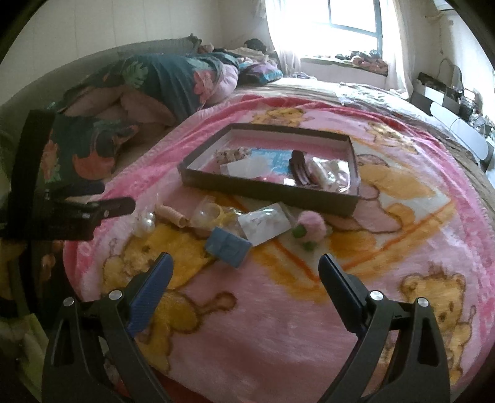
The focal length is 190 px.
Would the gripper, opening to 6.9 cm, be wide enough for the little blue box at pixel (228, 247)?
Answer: yes
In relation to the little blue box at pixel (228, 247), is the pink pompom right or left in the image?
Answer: right
